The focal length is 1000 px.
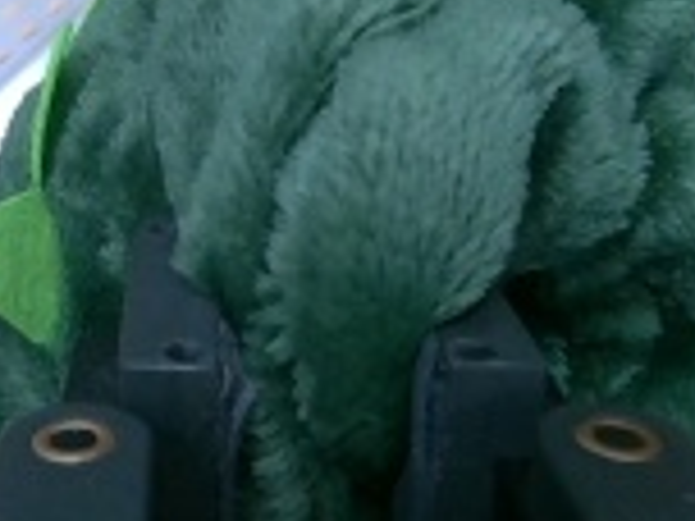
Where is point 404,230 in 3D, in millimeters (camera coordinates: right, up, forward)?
(4, 2, 74)

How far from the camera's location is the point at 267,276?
79 millimetres

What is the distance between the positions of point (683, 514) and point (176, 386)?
0.116ft

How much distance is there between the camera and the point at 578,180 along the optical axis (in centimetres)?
8.5

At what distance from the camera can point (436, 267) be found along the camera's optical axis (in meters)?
0.076

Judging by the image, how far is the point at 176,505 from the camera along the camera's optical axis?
0.078 m

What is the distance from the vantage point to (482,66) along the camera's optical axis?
0.074m

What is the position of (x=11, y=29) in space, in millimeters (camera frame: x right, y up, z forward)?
(-120, 83, 338)

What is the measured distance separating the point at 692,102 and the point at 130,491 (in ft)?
0.202

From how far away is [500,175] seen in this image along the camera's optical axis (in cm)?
7.5

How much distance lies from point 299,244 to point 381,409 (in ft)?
0.053

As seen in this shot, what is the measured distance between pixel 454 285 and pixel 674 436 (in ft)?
0.061

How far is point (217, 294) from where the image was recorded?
83mm

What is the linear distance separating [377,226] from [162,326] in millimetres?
20

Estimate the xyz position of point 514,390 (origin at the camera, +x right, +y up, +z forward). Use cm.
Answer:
(1.2, -1.0, 7.8)

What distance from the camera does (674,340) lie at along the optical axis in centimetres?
9.9

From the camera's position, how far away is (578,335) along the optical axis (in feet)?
0.327

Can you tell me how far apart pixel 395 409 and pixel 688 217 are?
3.1 cm
